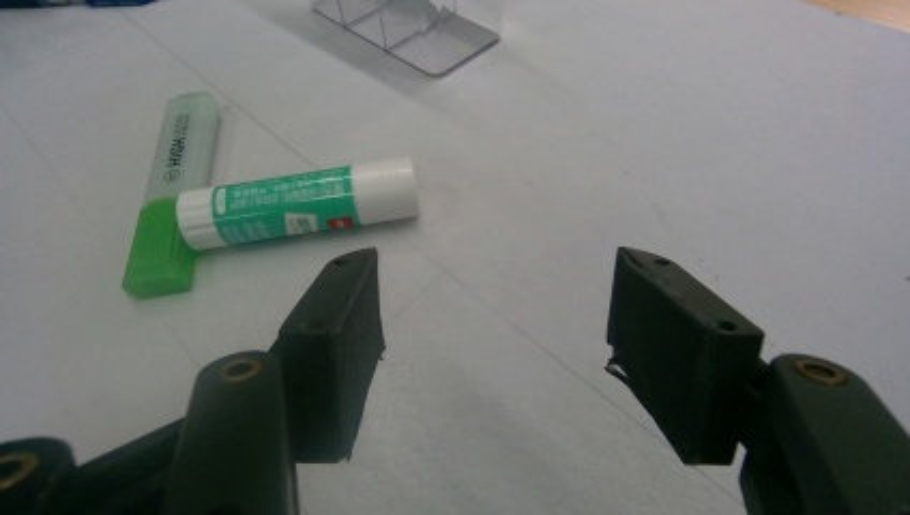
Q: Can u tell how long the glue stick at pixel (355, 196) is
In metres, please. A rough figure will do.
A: 0.09 meters
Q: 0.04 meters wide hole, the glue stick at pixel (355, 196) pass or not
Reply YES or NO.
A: YES
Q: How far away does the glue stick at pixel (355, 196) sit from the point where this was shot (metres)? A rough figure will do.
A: 0.19 meters
